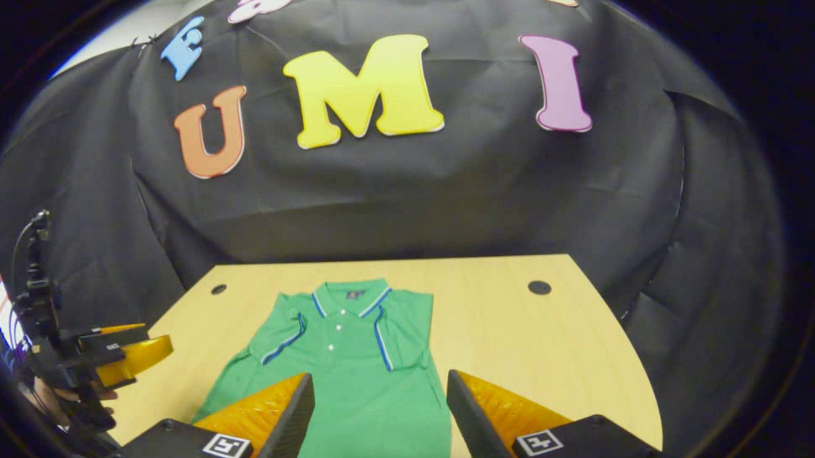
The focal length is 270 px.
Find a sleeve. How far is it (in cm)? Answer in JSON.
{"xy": [404, 318], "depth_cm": 48.7}
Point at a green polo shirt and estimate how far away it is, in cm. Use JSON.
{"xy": [344, 333], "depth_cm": 47.7}
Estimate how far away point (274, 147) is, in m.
0.60
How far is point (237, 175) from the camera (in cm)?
65.1
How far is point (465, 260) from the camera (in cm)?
65.7
